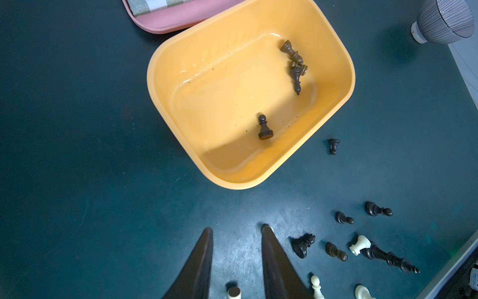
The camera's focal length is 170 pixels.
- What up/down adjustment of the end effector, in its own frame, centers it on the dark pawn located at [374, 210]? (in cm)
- down by 11.9 cm
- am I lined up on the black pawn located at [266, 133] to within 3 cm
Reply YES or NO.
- NO
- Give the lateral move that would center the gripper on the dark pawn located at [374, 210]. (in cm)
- right by 22.0 cm
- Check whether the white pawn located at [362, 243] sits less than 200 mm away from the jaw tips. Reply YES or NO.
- NO
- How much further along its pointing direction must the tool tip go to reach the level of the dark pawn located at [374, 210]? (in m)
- 0.133 m
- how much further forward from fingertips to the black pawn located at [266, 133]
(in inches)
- 6.2 in
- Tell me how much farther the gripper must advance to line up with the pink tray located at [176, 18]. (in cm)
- 22.0 cm
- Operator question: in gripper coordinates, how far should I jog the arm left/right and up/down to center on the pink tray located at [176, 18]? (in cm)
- left by 8.3 cm / up by 13.1 cm
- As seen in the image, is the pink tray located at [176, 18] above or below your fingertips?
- above
